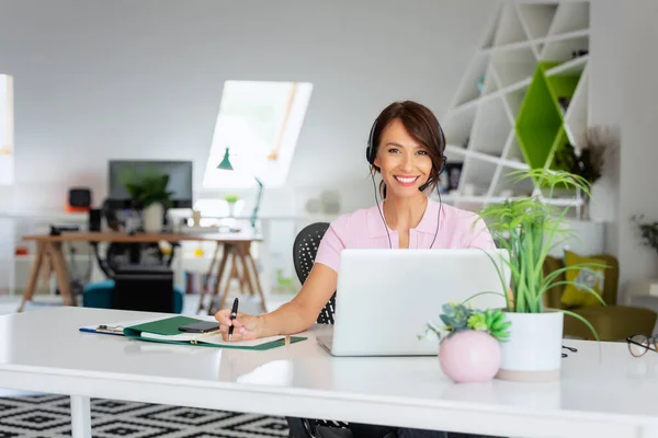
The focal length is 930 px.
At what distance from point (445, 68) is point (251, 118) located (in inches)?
98.4

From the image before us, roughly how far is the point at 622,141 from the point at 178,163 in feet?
15.3

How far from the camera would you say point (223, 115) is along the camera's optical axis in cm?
1026

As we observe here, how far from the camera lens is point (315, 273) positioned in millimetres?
2312

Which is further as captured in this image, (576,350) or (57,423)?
(57,423)

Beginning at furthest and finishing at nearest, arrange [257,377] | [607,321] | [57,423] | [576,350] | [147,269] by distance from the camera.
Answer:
[147,269], [607,321], [57,423], [576,350], [257,377]

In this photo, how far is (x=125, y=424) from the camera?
405cm

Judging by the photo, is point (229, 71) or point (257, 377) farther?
point (229, 71)

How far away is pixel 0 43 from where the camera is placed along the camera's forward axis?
8477 mm

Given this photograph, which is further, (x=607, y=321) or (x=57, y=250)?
(x=57, y=250)

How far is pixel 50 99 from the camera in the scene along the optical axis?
9.11 m

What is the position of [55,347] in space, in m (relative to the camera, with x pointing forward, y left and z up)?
(1.96, 0.58, -0.27)

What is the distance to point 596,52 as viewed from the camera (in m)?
7.21

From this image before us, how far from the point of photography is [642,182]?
649 centimetres

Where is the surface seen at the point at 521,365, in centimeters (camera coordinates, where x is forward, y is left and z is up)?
(162, -34, -26)

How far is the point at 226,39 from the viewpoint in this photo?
27.6 feet

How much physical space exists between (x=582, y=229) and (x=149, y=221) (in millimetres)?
3632

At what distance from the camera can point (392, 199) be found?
235cm

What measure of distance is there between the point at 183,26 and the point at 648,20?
3.99 m

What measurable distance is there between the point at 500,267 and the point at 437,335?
0.82ft

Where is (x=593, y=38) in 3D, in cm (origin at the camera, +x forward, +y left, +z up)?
(728, -207, 141)

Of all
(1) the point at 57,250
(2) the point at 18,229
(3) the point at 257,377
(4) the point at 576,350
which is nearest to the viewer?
(3) the point at 257,377

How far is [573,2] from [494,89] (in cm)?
124
